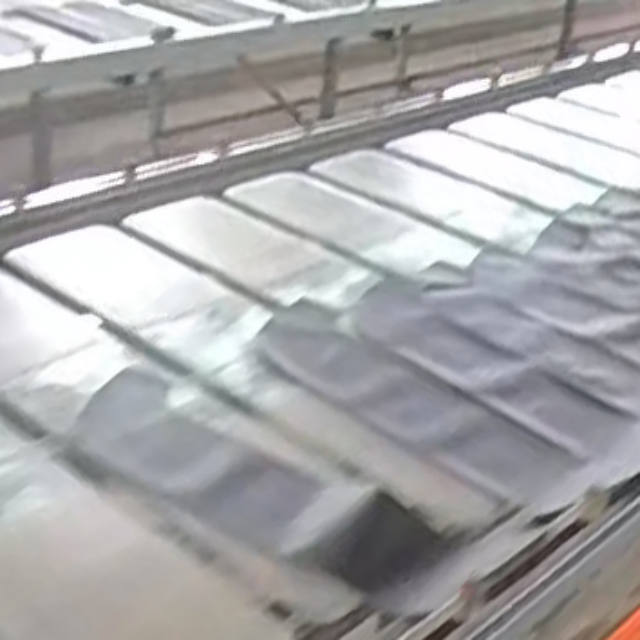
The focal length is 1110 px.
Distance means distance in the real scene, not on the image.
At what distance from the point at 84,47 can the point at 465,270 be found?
1.13m

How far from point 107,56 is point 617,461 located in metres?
1.63

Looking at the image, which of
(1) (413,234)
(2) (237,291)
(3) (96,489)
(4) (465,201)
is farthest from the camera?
(4) (465,201)

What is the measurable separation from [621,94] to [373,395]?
4.949ft

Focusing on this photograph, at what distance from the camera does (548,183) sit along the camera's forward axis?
2241mm

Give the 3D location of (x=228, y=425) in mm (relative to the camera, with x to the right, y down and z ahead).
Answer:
(-112, 129, 1363)

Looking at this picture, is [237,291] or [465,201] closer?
[237,291]

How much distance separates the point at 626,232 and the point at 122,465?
1021mm

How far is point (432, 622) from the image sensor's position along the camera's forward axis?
1.03 m

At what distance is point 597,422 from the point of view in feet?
4.52

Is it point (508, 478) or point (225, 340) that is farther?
point (225, 340)

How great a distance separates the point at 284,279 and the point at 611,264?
0.53m

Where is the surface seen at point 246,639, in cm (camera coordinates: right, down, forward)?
(-6.9, 30.1, 104.5)

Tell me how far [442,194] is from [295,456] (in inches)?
39.22

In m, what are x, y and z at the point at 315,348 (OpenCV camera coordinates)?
(-0.006, 0.038, 1.504)

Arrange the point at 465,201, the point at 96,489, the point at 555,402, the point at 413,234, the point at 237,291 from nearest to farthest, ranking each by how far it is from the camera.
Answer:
the point at 96,489
the point at 555,402
the point at 237,291
the point at 413,234
the point at 465,201

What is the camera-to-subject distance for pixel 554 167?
2274 millimetres

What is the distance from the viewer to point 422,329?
1.59 metres

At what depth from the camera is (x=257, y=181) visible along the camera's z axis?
2.01 m

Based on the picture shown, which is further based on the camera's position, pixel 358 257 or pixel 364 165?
pixel 364 165

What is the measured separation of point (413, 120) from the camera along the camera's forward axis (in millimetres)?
2286

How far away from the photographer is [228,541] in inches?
45.76

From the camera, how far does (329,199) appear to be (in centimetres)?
192.6
